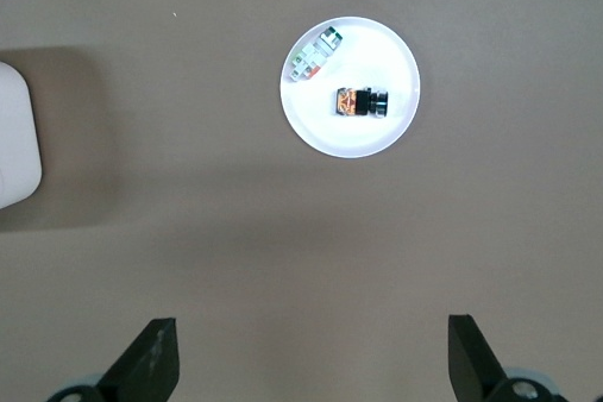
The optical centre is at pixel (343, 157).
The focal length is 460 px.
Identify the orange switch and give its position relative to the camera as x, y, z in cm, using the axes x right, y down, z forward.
[2.6, -7.2, 60.7]
